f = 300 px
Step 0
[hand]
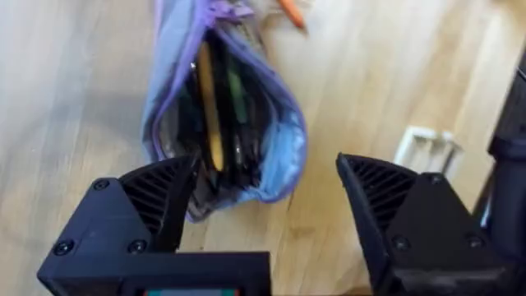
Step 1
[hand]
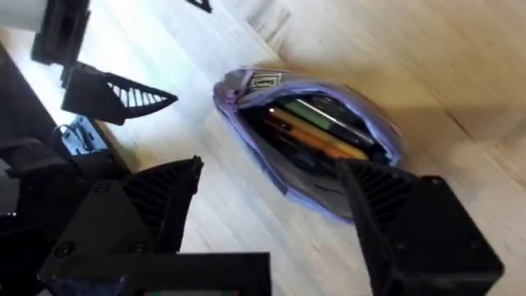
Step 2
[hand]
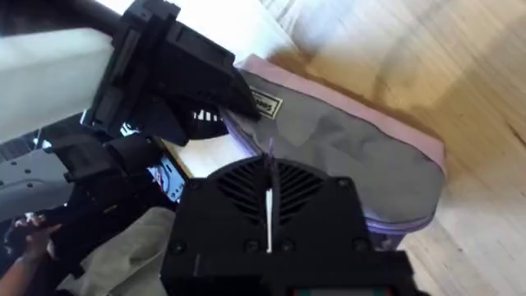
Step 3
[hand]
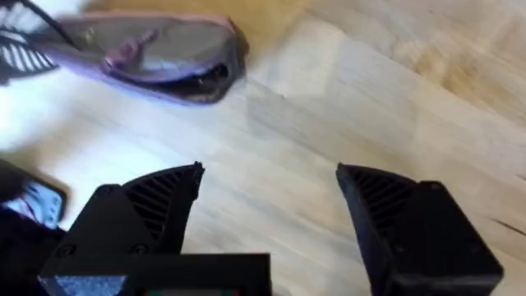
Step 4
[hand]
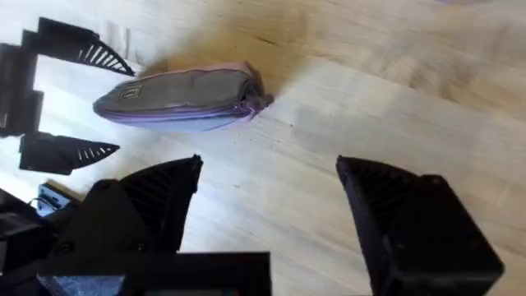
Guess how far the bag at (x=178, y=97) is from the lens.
approximately 14.4 inches

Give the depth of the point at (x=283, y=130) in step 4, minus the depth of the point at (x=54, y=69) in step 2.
10.0 inches

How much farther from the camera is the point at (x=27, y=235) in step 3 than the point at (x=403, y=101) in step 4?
5.7 inches

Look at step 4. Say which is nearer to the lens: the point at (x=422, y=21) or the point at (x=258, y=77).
the point at (x=422, y=21)

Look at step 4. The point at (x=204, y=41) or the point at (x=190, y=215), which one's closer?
the point at (x=204, y=41)

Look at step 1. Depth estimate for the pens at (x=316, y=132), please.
approximately 12.6 inches

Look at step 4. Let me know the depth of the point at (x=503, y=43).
approximately 12.2 inches

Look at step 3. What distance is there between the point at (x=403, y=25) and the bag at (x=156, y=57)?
approximately 9.9 inches

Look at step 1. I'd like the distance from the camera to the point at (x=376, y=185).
approximately 5.8 inches

